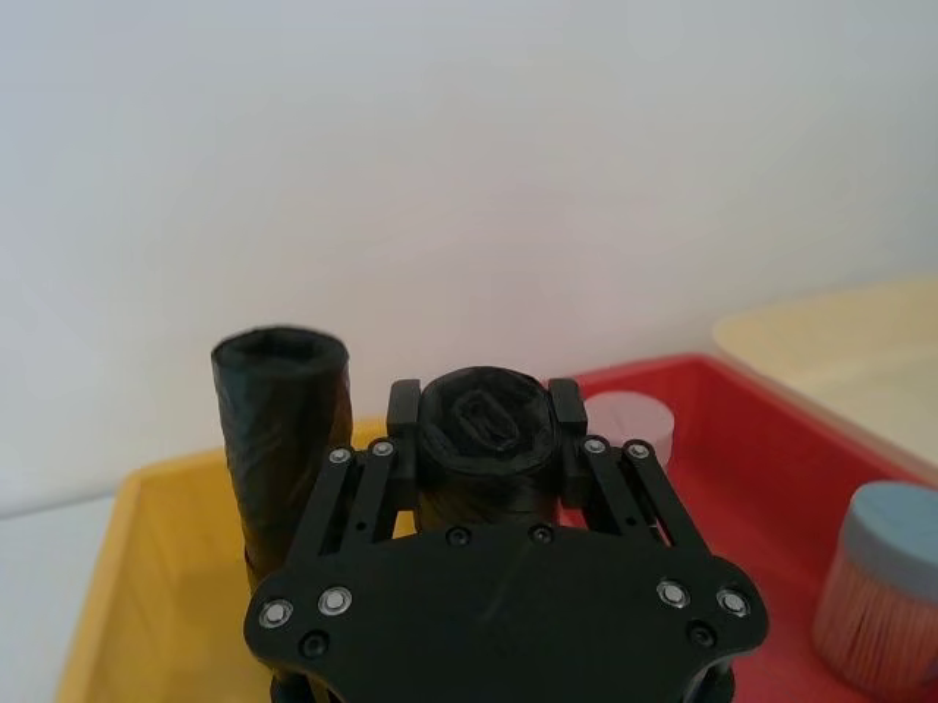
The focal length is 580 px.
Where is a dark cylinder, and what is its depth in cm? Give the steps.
Location: (487, 432)
Opposite edges: (418, 448), (557, 448)
Apparent size = 557 - 418 = 139 px
Physical size: about 3.9 cm
Distance = focal length * physical size / apparent size = 580 * 3.9 / 139 = 16.3 cm
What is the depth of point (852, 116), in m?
0.523
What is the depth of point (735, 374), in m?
0.419
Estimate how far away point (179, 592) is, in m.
0.327
